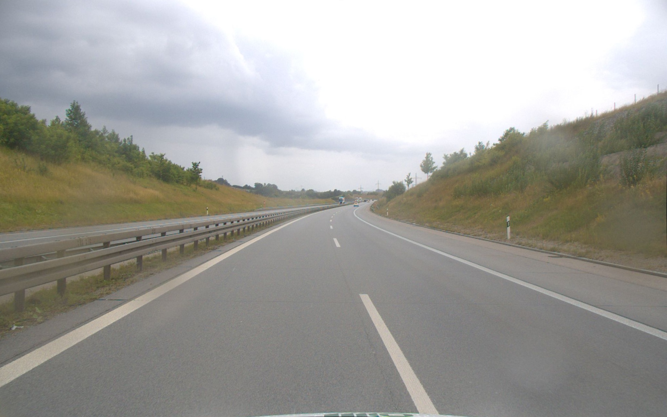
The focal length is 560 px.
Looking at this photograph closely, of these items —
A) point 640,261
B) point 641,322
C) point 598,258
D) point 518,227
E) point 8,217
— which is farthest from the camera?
point 8,217

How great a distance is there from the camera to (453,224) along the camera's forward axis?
4071 cm

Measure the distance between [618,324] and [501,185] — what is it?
3723 centimetres

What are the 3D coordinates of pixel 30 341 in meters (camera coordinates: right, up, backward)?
(-3.40, -1.43, -6.17)

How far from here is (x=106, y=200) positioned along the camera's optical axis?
5586cm

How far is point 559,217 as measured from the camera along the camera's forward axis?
25.8 meters

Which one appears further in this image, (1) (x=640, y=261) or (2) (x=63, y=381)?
(1) (x=640, y=261)

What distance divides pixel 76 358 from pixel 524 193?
117 feet

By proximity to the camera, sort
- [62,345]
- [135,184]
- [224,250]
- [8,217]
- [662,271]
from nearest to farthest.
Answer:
[62,345], [662,271], [224,250], [8,217], [135,184]

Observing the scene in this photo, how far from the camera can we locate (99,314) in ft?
25.5

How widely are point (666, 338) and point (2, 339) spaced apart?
7.83 metres

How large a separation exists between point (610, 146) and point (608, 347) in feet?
124

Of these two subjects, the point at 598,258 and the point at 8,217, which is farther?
the point at 8,217

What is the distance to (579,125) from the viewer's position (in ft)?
204

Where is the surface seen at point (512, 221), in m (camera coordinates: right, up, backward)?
(9.63, -0.89, -31.08)

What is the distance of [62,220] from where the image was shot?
41.2 meters

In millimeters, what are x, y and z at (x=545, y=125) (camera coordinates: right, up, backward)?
(27182, 9902, -73772)

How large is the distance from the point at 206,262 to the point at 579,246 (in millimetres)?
12488

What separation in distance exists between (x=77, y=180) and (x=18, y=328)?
5779 cm

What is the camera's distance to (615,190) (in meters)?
25.5

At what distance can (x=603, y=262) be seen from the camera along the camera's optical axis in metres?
16.7

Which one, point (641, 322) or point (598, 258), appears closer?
point (641, 322)

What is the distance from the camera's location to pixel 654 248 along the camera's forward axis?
16.8 metres
